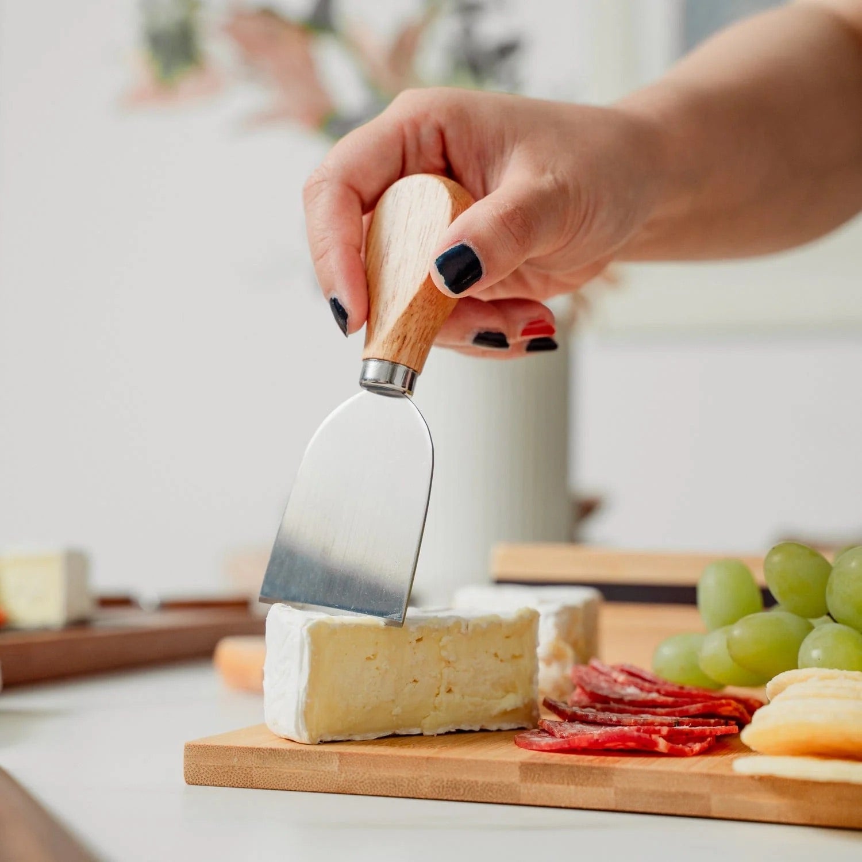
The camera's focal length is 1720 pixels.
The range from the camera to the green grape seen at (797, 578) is 0.52 m.
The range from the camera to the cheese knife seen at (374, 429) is 0.51 m.
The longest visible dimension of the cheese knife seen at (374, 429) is 0.13 m.
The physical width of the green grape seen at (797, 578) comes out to 0.02 m.
